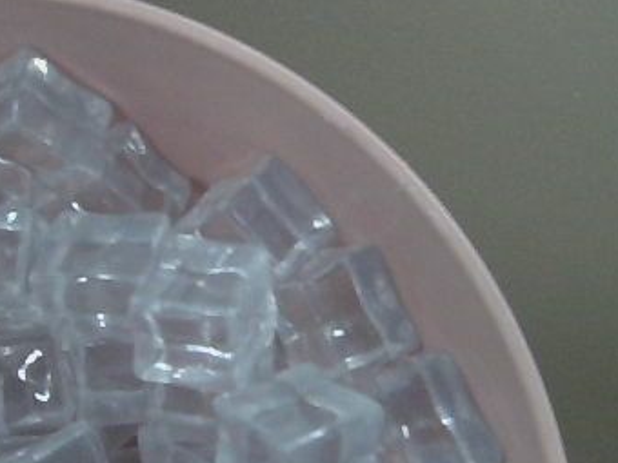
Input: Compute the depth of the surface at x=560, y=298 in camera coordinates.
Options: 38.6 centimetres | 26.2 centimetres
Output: 26.2 centimetres
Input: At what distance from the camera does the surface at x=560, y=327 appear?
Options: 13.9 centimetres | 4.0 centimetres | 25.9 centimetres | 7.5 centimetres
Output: 25.9 centimetres
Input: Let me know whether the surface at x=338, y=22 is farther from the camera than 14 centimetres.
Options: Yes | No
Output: Yes
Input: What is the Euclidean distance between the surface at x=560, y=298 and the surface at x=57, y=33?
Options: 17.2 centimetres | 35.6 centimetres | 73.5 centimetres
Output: 17.2 centimetres
